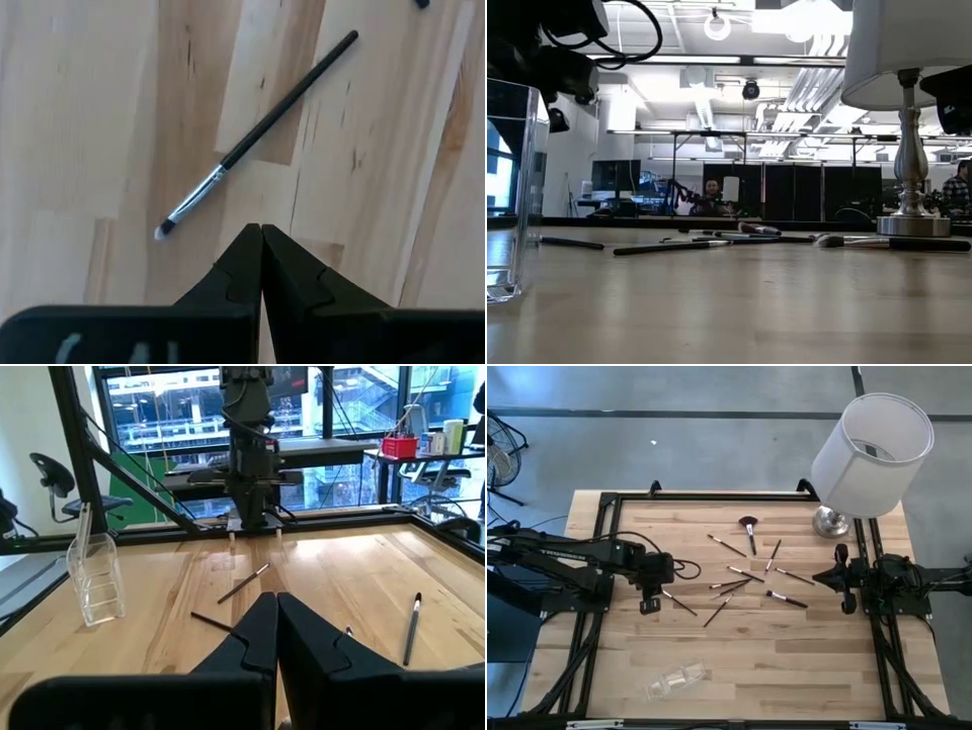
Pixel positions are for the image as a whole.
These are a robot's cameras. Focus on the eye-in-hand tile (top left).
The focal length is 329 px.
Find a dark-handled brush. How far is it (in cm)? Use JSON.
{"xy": [259, 127], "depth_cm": 17.8}
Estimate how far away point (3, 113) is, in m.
0.164
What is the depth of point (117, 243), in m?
0.179
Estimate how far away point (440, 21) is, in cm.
18.5
